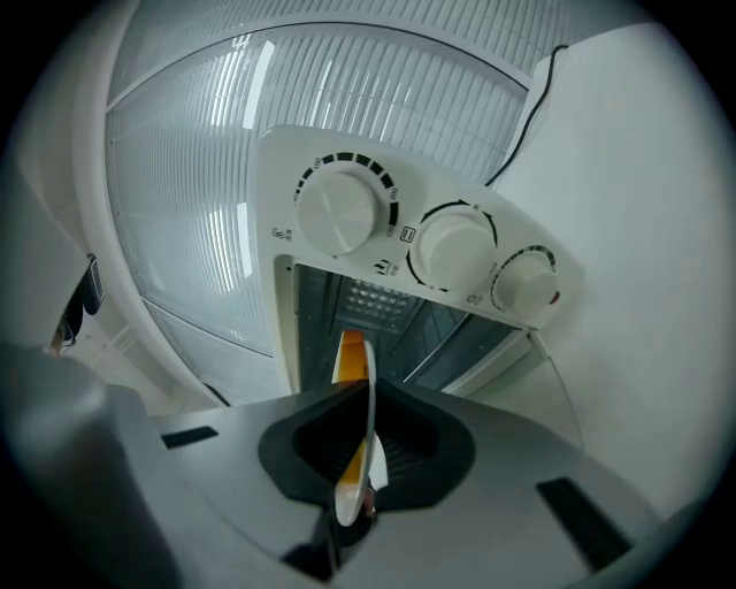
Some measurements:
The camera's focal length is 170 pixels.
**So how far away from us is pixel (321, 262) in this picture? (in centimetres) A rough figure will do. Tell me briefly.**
Pixel (321, 262) has a depth from the camera of 10 centimetres.

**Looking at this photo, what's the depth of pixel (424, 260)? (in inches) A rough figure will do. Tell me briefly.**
The camera sees pixel (424, 260) at a depth of 3 inches.

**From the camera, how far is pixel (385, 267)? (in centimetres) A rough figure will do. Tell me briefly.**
The distance from the camera to pixel (385, 267) is 10 centimetres.

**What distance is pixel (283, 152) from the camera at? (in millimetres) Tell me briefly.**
Along the camera's viewing axis, pixel (283, 152) is 66 millimetres out.

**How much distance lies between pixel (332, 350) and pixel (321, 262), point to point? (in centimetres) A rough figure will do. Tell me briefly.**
The distance from pixel (332, 350) to pixel (321, 262) is 34 centimetres.

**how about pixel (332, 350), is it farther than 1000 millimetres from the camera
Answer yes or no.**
no

